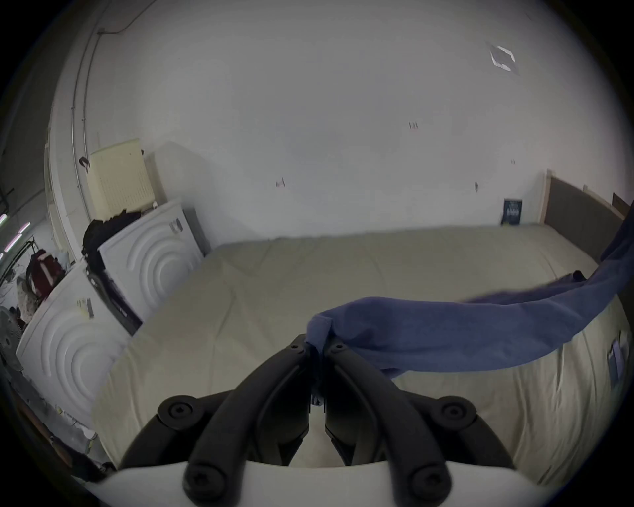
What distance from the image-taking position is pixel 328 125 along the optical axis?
2.232 ft

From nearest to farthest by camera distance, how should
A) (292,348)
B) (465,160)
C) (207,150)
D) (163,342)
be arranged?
(292,348)
(163,342)
(465,160)
(207,150)

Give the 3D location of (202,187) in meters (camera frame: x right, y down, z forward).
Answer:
(-0.666, -0.390, 0.918)

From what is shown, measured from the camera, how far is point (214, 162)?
834 mm

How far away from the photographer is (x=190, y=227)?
1.075 metres

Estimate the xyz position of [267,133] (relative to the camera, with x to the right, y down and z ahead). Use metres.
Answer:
(-0.230, -0.557, 0.731)

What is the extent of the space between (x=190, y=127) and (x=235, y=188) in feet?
1.589

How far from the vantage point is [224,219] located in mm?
1005

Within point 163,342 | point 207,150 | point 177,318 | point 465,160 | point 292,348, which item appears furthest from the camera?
point 207,150

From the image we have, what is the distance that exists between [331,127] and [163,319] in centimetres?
100.0

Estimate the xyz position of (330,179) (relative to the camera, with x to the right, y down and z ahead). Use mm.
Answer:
(58, -340, 806)

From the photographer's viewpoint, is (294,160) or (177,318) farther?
(294,160)

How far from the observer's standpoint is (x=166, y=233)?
76.7 cm

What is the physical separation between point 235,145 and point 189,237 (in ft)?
1.902

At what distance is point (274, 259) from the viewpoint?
28.42 inches

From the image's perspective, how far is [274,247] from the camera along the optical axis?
2.668 feet

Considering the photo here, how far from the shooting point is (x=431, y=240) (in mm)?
650

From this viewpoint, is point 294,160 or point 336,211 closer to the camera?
point 294,160

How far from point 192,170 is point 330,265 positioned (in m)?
0.968

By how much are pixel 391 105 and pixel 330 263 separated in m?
0.710

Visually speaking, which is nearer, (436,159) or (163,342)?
(163,342)

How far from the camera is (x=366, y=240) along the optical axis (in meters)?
0.739

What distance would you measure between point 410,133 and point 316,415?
96.5 cm
